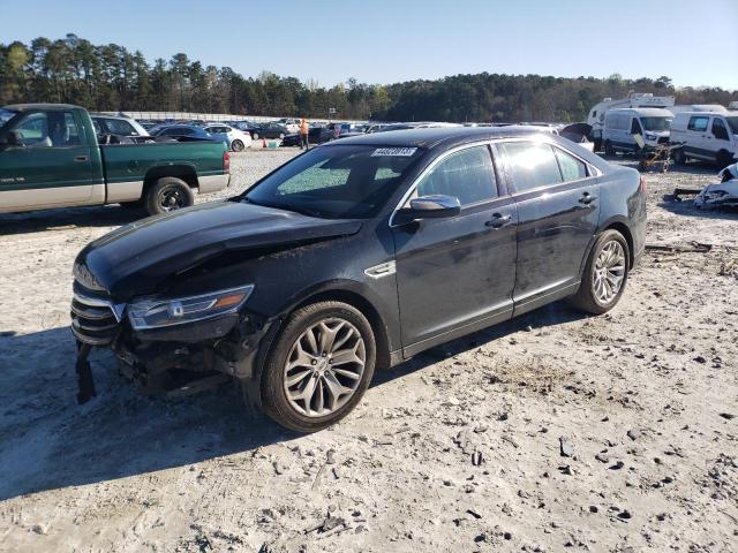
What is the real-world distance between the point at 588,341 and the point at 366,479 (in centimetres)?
262

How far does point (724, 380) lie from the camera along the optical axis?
403 centimetres

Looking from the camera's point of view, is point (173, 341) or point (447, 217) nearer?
point (173, 341)

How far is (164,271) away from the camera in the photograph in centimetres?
309

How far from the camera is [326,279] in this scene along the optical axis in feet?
10.7

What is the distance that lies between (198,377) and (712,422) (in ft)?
10.0

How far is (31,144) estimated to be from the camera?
862 centimetres

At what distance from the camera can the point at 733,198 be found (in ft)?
35.2

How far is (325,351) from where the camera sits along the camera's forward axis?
3361mm

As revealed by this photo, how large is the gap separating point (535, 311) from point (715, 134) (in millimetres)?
17834

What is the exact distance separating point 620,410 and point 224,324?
252 centimetres

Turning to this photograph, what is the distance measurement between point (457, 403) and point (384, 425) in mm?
548

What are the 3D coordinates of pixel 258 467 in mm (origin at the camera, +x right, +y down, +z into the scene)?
(-590, 1023, 3094)

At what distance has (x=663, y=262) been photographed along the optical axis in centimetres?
726

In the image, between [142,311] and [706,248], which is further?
[706,248]

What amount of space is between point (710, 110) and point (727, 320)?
23102 millimetres

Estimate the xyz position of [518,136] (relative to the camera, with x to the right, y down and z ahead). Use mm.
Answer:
(1215, -1140, 4699)

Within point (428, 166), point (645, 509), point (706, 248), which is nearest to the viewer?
point (645, 509)

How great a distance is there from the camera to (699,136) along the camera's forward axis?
20.0 meters

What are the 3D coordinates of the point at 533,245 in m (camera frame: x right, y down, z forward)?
(1.27, -0.24, 4.46)

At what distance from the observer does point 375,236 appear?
3561 mm

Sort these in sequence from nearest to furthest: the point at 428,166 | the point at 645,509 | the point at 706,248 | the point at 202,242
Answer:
the point at 645,509, the point at 202,242, the point at 428,166, the point at 706,248

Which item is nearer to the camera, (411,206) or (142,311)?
(142,311)
